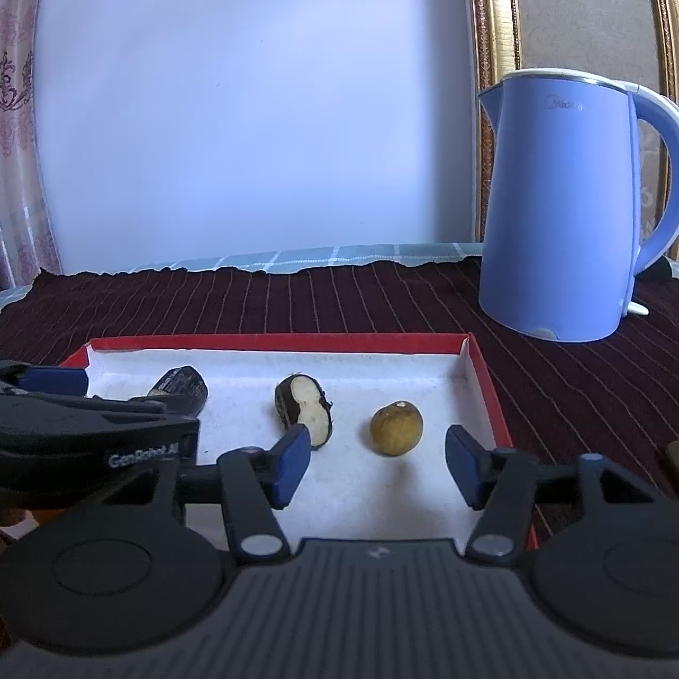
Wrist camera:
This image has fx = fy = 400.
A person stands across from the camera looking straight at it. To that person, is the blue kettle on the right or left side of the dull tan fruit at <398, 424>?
left
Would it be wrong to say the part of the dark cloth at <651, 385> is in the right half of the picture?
no
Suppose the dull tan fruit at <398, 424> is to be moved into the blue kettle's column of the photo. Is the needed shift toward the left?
no
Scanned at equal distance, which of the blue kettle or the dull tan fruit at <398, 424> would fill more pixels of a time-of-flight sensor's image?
the blue kettle
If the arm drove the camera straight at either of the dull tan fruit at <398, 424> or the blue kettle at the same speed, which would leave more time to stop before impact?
the blue kettle
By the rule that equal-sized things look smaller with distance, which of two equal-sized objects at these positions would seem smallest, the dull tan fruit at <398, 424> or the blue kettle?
the blue kettle
